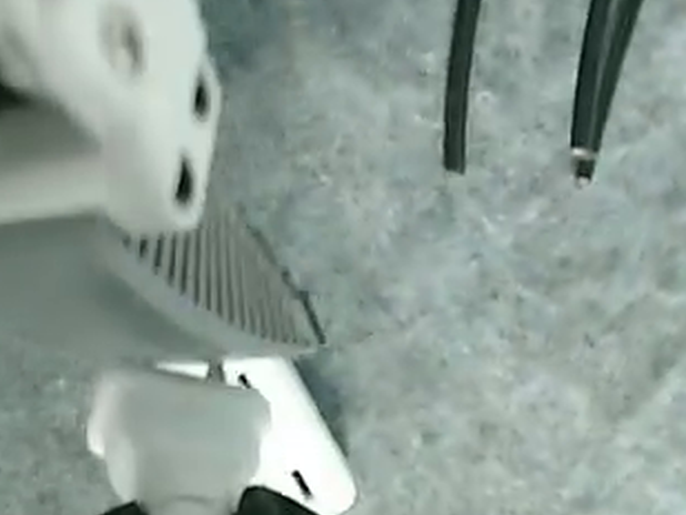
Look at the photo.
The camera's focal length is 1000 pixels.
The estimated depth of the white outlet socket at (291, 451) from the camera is 7.9 in.
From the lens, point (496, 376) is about 8.4 in away.
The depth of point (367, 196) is 8.2 in.
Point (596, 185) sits 8.4 in from the camera.
